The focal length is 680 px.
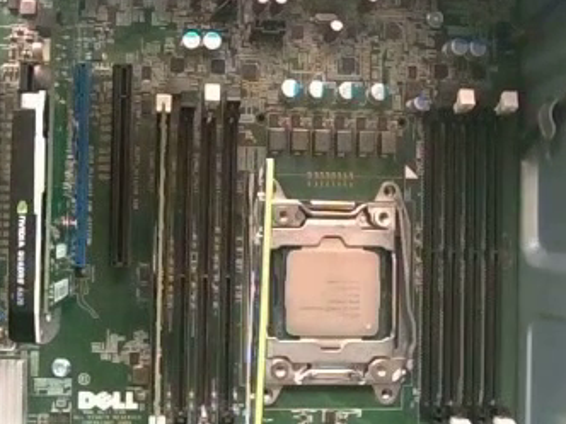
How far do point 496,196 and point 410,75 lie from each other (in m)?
0.070

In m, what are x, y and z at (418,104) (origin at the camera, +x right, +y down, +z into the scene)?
(0.061, -0.049, 0.319)

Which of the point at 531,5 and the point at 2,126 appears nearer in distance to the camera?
the point at 2,126

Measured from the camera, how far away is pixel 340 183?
0.318 metres

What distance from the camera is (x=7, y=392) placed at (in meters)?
0.279

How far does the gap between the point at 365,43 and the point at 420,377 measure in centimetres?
15.8

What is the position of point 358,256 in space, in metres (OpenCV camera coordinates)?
(0.034, 0.020, 0.312)

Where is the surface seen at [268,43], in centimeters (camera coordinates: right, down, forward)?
(-0.7, -7.8, 31.5)

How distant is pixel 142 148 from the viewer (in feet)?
0.992

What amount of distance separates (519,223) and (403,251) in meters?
0.060

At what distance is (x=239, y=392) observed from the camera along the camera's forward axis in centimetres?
30.6

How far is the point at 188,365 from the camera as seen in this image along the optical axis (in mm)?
300

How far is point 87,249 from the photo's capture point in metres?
0.297

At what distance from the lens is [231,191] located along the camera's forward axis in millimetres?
305

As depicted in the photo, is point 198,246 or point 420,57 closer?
point 198,246

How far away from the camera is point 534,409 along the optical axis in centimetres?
31.9

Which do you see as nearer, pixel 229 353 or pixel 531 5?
pixel 229 353

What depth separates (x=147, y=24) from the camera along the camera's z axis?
306 mm

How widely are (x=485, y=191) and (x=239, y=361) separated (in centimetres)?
14.0

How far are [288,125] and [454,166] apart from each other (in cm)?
8.0

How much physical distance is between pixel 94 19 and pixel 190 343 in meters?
0.153
